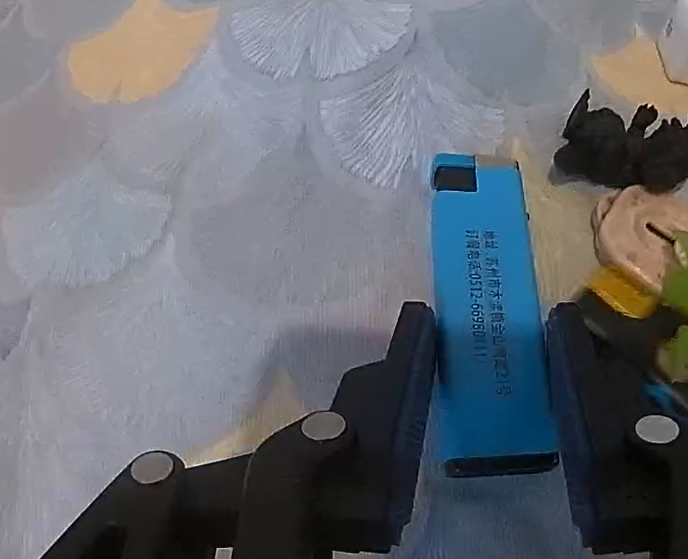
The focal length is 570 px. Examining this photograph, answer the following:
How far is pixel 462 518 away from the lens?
11.3 cm

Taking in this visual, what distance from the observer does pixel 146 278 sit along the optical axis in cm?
13.8

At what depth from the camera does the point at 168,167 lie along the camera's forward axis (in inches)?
5.98

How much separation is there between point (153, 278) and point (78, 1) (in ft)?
0.398

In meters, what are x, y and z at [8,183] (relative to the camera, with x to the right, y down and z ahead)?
(-0.104, -0.023, 0.150)

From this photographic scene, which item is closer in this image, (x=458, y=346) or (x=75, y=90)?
(x=458, y=346)

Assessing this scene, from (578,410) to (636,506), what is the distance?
20 mm

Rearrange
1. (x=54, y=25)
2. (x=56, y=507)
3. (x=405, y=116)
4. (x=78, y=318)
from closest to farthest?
1. (x=56, y=507)
2. (x=78, y=318)
3. (x=405, y=116)
4. (x=54, y=25)

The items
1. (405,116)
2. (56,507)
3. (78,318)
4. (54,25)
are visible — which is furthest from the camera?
(54,25)

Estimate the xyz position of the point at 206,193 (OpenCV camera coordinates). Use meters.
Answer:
(-0.037, -0.022, 0.149)

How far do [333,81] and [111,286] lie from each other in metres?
0.084

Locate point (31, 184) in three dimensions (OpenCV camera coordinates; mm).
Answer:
(-95, -23, 150)

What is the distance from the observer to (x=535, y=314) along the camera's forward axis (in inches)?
4.61

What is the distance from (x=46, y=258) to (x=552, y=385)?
5.02 inches

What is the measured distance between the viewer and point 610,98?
168mm

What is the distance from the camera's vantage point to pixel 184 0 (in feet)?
0.559

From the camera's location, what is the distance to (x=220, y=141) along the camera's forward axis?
0.508 feet

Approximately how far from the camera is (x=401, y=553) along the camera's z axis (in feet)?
0.361

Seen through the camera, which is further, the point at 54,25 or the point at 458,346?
the point at 54,25

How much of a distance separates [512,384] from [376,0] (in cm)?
12.4

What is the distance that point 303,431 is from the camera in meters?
0.085
